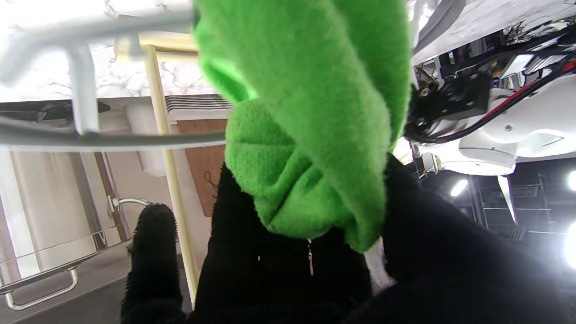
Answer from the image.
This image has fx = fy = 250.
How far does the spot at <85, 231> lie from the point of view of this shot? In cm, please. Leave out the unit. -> 43.0
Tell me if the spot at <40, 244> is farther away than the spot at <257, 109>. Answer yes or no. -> Yes.
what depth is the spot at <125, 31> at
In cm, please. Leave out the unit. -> 27.6
